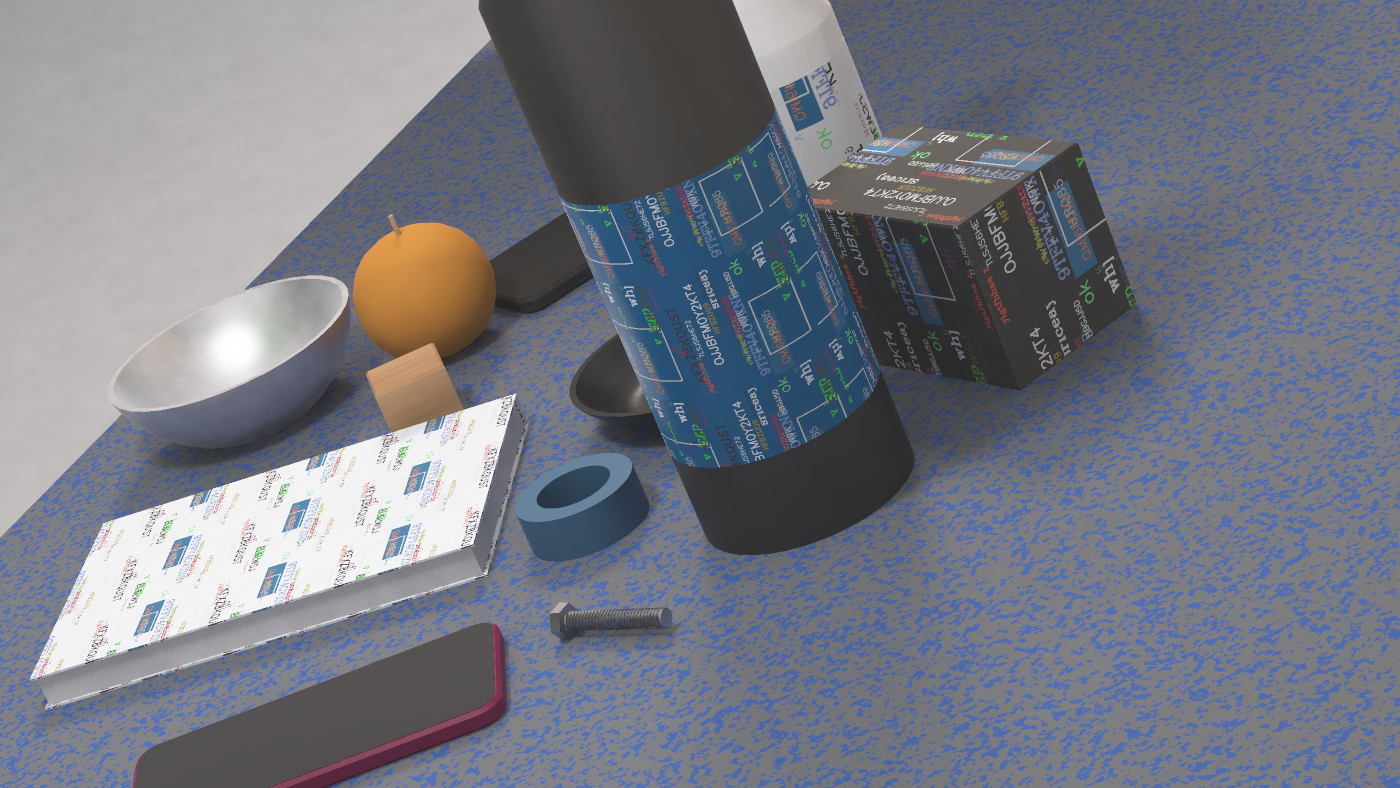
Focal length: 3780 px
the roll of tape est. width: 0.05 m
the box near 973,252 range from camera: 1.47 m
